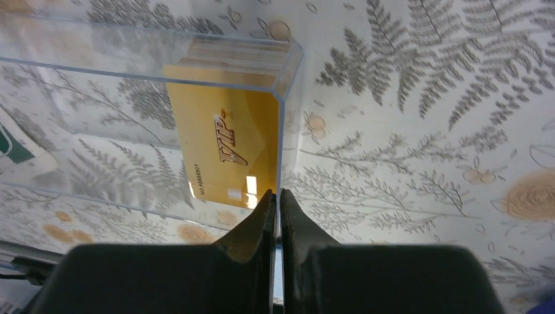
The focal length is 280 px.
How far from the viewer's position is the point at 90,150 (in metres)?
0.247

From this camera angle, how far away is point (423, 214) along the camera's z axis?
0.690 feet

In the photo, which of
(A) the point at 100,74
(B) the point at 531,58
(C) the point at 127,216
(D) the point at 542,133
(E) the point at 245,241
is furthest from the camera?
(C) the point at 127,216

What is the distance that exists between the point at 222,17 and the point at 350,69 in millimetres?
75

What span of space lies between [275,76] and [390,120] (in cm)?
8.2

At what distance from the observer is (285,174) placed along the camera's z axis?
20.7 centimetres

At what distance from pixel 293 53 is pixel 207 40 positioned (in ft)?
0.169

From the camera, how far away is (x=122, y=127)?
8.71 inches

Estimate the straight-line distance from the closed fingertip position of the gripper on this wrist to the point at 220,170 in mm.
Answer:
35

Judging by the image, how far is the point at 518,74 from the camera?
0.457 ft

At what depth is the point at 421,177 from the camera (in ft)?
0.625

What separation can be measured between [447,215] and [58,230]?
1.452ft

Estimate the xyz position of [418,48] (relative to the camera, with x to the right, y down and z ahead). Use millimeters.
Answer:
(70, -57, 142)

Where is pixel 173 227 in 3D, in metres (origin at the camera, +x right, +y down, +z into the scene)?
(-0.111, 0.070, 0.295)

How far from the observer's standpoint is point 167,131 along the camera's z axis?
214 mm

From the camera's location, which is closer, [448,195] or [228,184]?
[228,184]

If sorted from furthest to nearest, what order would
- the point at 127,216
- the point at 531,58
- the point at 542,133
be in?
1. the point at 127,216
2. the point at 542,133
3. the point at 531,58

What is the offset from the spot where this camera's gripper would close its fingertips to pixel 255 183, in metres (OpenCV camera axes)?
(-0.013, -0.006, 0.006)

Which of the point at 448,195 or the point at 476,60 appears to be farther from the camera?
the point at 448,195

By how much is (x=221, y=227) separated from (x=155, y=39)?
0.179 m

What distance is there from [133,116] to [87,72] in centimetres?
4.0

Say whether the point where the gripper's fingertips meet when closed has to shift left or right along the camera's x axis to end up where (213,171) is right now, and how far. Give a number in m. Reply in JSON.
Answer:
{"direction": "left", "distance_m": 0.036}

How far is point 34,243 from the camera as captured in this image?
1.330 feet

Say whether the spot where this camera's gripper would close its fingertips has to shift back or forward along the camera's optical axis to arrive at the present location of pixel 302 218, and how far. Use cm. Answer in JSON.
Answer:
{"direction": "back", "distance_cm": 4.7}

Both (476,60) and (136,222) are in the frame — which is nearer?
(476,60)

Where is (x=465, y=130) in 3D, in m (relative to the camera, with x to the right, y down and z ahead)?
(0.108, -0.017, 0.163)

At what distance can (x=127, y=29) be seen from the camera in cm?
17.0
